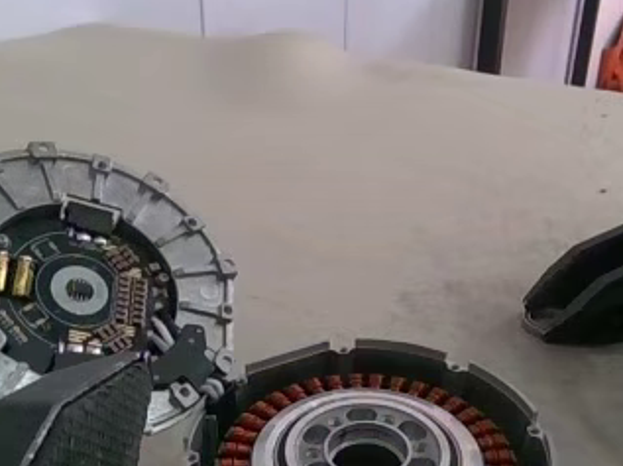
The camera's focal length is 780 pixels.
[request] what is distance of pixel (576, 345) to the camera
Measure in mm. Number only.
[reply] 265
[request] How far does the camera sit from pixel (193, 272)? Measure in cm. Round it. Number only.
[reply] 19
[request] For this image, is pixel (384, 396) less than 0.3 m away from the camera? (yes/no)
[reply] yes
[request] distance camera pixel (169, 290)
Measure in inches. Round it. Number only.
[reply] 8
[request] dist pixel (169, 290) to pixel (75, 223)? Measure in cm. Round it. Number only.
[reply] 3
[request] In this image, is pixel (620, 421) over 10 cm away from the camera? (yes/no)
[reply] yes
